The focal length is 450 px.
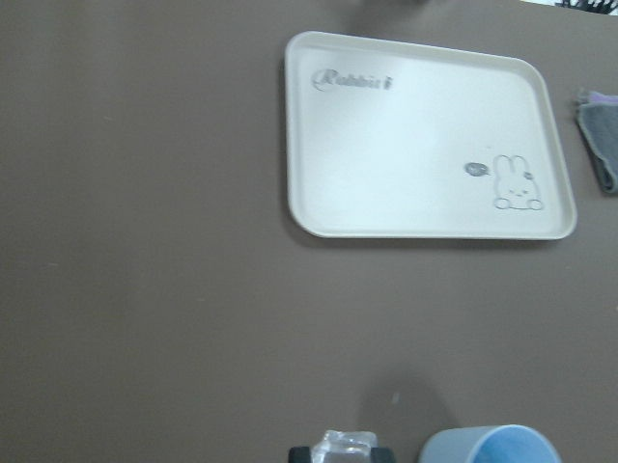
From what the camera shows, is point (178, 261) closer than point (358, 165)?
Yes

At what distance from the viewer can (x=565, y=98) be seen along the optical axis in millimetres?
536

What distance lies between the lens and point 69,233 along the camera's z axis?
0.346m

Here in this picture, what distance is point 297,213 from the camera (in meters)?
0.393

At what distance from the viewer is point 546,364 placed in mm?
417

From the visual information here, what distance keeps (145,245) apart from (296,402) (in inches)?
6.78

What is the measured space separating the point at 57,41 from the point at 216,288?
26.1cm

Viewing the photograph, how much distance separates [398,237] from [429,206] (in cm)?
4.9

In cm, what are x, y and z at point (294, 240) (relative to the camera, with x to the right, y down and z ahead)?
(-1.3, 0.6, 39.2)

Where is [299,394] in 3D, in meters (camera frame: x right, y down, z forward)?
(-0.008, 0.126, 0.352)

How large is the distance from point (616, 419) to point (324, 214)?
1.098 ft

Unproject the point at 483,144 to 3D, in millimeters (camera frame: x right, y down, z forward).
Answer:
(185, -96, 479)

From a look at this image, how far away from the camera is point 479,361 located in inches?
15.78

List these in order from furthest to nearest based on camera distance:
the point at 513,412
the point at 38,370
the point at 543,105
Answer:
the point at 543,105 → the point at 513,412 → the point at 38,370

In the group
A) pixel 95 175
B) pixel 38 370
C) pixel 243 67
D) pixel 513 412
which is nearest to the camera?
pixel 38 370

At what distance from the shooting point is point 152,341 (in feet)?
1.106

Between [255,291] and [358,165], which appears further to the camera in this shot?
[358,165]

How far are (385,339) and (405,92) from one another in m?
0.258

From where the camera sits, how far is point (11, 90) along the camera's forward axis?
0.369 m

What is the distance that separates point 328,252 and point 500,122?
258 mm

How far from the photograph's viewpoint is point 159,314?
0.344 meters

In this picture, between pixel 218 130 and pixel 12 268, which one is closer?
pixel 12 268

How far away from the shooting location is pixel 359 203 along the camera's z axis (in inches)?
16.45
